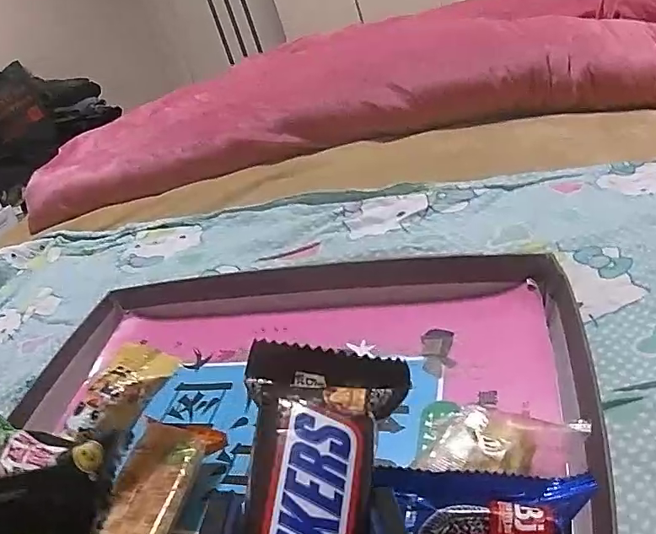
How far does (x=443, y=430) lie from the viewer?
17.9cm

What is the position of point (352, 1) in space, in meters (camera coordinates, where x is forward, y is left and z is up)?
(2.369, -0.134, 1.354)

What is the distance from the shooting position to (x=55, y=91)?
191.4cm

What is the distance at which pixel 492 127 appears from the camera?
1.847ft

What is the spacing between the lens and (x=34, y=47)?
207.4 centimetres

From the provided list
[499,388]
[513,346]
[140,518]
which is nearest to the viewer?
[140,518]

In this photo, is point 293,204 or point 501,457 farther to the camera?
point 293,204

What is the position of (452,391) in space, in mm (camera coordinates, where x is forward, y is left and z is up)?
(240, -61, -58)

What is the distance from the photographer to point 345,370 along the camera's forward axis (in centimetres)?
13.1

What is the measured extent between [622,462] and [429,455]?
9.2 centimetres

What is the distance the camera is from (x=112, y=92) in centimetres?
265.7

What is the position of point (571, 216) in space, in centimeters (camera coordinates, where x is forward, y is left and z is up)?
(35.5, -17.9, 4.4)

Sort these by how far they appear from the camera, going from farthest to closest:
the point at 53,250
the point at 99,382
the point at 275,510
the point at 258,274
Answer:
the point at 53,250 → the point at 258,274 → the point at 99,382 → the point at 275,510

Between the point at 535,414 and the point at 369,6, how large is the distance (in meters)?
2.564

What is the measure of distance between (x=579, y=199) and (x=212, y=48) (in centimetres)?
330.4

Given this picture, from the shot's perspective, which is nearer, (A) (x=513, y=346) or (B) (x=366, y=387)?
(B) (x=366, y=387)

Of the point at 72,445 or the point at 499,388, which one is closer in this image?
the point at 72,445

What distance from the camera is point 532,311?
0.884 feet

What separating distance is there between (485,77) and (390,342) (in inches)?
17.17

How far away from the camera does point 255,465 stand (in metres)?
0.107

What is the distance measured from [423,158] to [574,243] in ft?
0.731

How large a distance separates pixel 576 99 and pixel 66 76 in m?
2.482

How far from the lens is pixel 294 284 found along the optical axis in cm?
32.9
